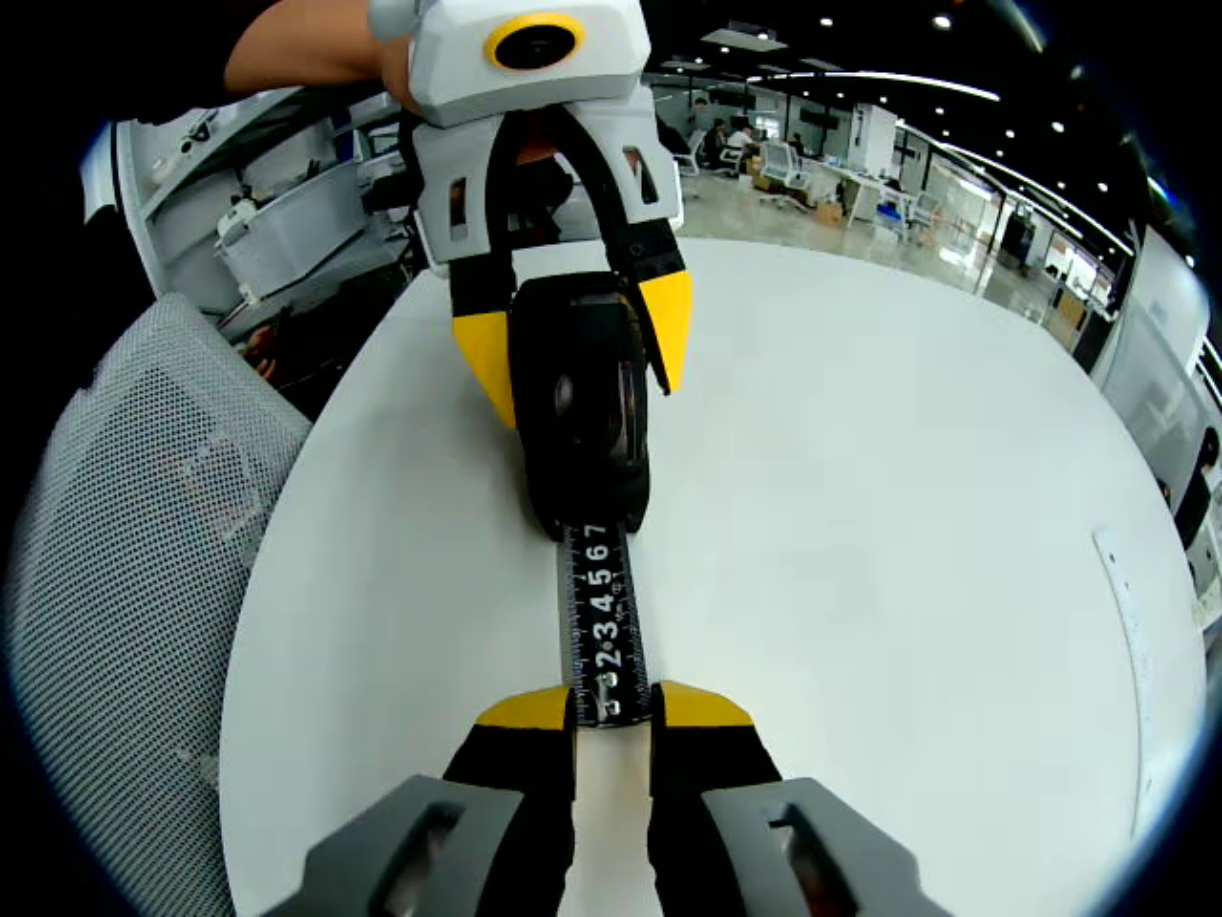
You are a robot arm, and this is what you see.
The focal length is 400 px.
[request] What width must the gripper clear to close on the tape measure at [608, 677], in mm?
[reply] 22 mm
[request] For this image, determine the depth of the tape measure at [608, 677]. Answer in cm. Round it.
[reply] 12 cm
